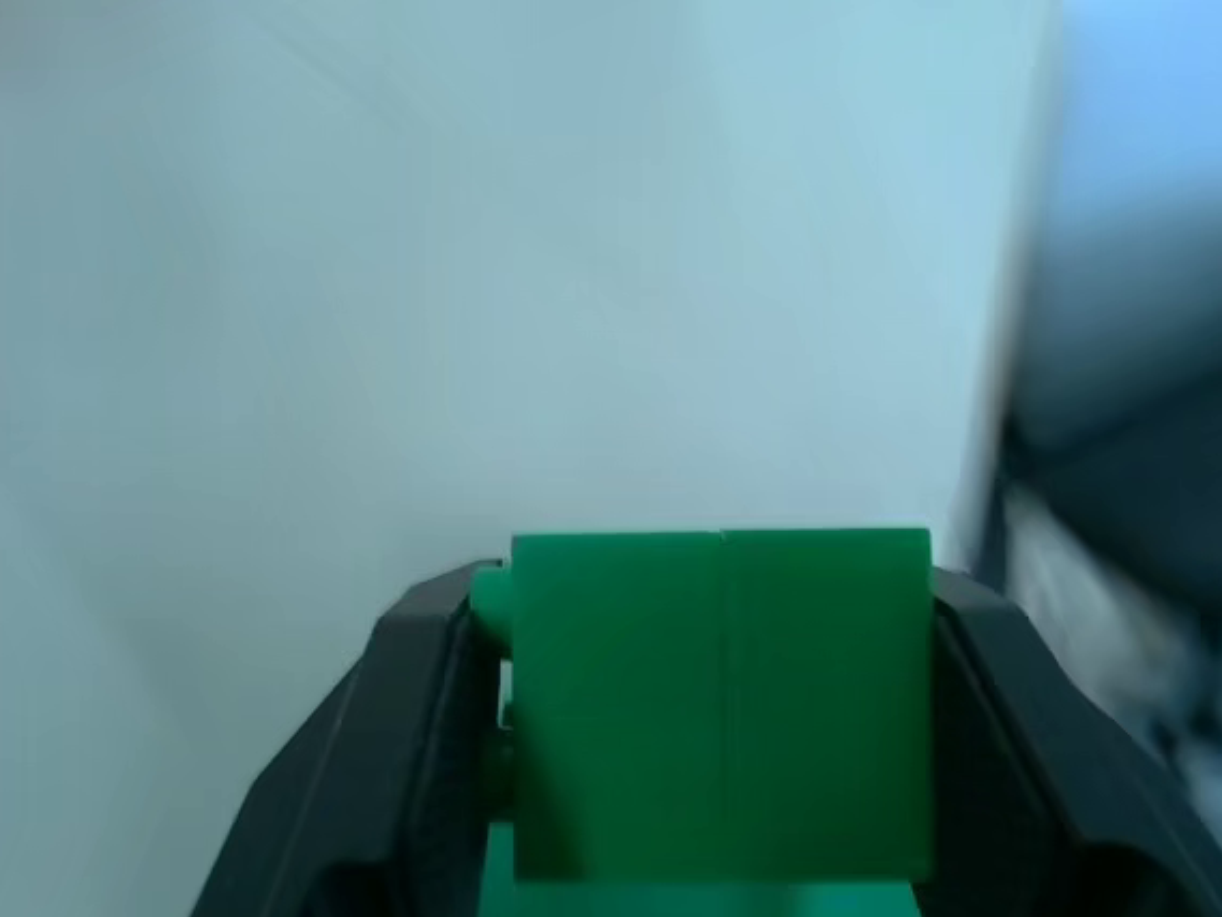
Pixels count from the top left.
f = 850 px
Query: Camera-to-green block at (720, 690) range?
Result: 7.7 cm
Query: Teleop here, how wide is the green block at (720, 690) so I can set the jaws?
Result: 3.8 cm
